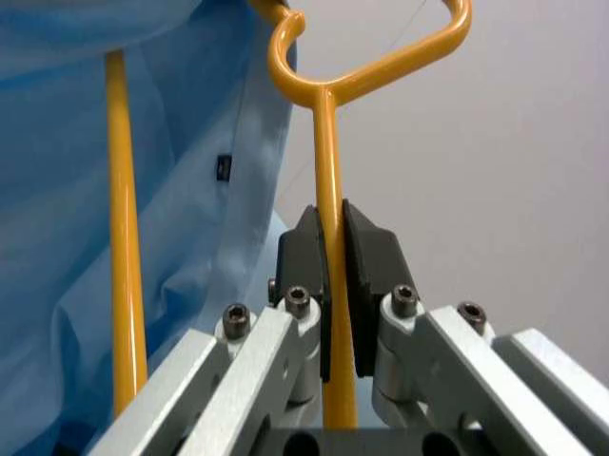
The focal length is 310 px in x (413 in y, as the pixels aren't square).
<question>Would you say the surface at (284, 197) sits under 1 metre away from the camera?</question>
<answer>yes</answer>
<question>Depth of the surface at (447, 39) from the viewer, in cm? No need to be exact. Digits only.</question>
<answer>16</answer>
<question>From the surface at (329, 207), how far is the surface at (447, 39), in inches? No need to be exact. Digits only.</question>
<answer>4</answer>
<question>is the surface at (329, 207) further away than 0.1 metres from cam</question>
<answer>yes</answer>
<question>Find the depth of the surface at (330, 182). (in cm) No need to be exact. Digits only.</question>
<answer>13</answer>
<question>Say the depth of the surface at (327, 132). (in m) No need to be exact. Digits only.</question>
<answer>0.14</answer>
